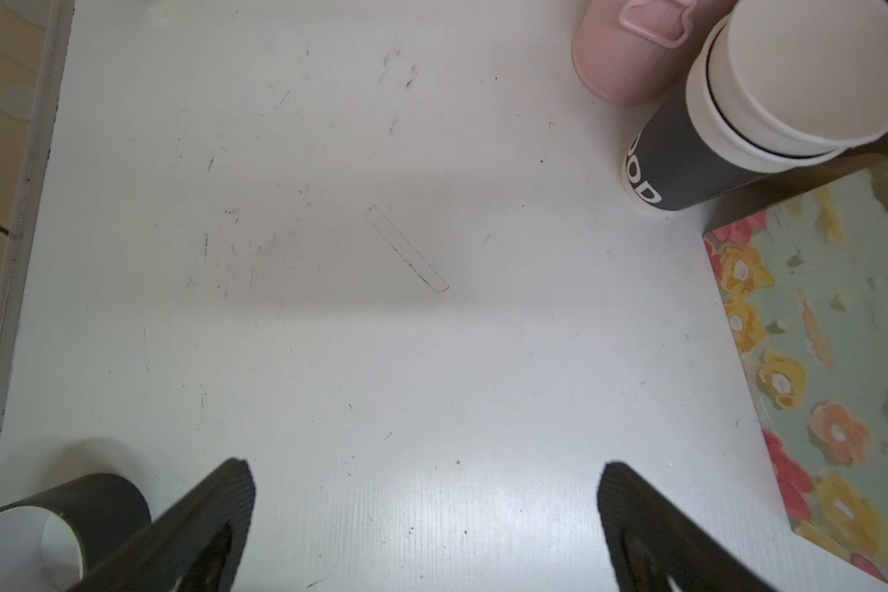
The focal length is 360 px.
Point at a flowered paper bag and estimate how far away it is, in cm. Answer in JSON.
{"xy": [829, 377], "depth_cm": 21.1}
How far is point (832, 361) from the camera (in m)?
0.208
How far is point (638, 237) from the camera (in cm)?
28.8
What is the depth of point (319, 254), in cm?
29.1
